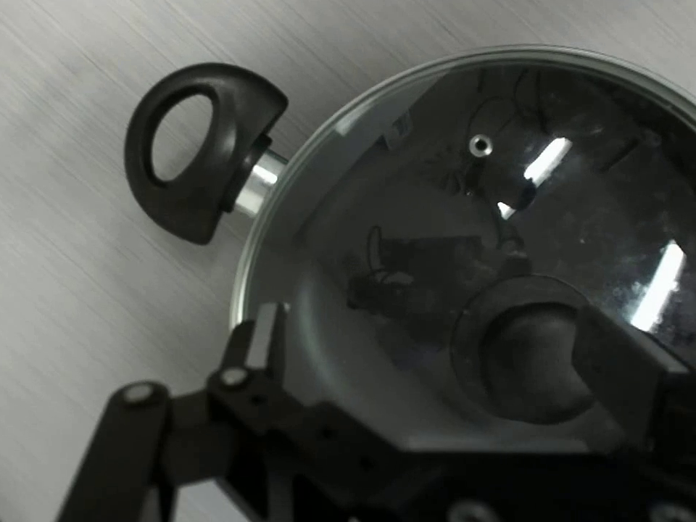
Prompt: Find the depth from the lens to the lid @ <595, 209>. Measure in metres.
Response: Approximately 0.237 m

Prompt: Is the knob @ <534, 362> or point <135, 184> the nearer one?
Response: The knob @ <534, 362>

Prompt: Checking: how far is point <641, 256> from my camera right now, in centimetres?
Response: Approximately 23.8 cm

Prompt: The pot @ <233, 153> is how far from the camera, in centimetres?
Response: Approximately 25.0 cm

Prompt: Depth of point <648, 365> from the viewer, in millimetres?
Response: Approximately 130 mm

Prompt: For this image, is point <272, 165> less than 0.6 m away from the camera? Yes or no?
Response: Yes

